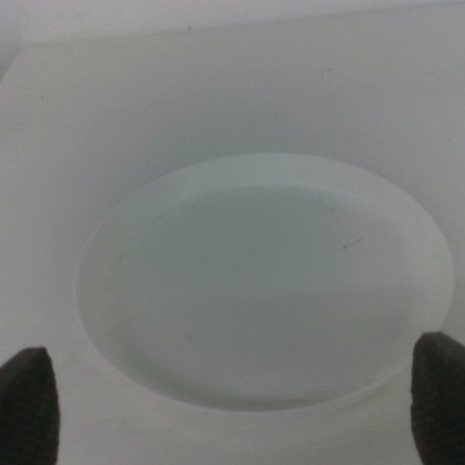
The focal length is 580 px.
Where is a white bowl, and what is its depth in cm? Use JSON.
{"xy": [260, 277], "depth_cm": 30.7}
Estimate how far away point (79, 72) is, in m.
0.554
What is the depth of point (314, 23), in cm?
59.1
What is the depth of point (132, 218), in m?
0.344
